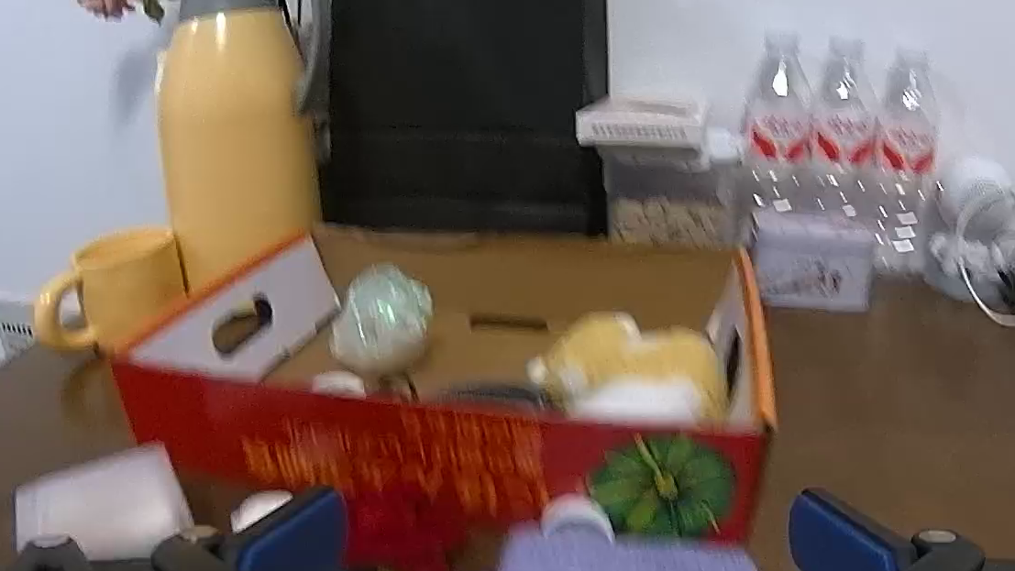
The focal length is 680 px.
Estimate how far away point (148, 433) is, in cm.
32.0
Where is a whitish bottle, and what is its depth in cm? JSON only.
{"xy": [97, 499], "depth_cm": 24.2}
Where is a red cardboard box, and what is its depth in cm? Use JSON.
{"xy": [478, 449], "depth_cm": 27.5}
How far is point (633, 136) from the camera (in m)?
0.510
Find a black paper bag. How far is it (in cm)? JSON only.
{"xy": [466, 74], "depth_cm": 56.9}
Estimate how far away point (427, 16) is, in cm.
55.7
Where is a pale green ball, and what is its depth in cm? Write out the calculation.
Position in the image: (385, 317)
Opposite edges: (340, 305), (428, 342)
Apparent span = sqrt((428 - 340)^2 + (342 - 305)^2) = 95 px
Actual span: about 6.1 cm
Depth = focal length * actual span / apparent span = 680 * 6.1 / 95 = 43.7 cm
